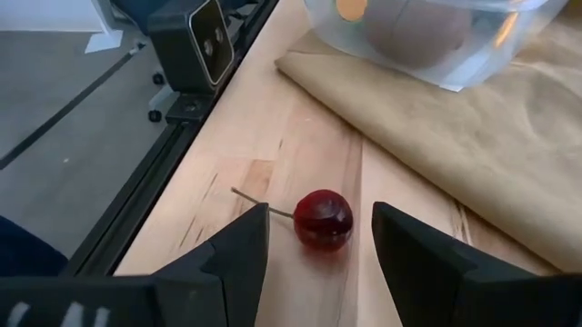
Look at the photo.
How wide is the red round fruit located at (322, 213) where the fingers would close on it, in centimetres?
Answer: 2.2 centimetres
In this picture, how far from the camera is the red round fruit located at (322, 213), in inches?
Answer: 4.2 inches
